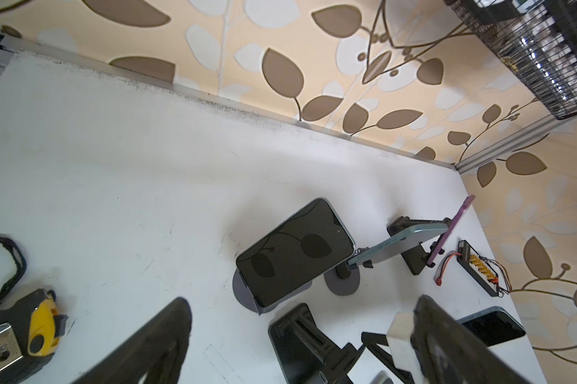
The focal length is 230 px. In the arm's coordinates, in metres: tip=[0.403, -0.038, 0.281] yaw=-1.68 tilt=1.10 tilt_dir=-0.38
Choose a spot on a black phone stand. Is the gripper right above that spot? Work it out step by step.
Black phone stand: pixel (316, 352)
Going straight down, the gripper lands at: (206, 330)
Error right in the picture ≈ 0.119 m
Error up in the picture ≈ -0.023 m
Picture right, in the arm's axes = (cos(yaw), sin(yaw)) = (cos(-1.68), sin(-1.68)) = (-0.109, -0.994)
Picture up, in the arm's axes = (-sin(yaw), cos(yaw)) = (0.994, -0.109)
Move = error right * picture right + error up * picture up = 0.119 * (-0.109, -0.994) + (-0.023) * (0.994, -0.109) = (-0.036, -0.116) m
Target = tip + move = (0.403, -0.038) + (-0.036, -0.116) = (0.367, -0.154) m
Distance to move = sqrt((-0.036)^2 + (-0.116)^2) = 0.121 m
Lined up (within 0.02 m)? 0.121 >= 0.02, so no
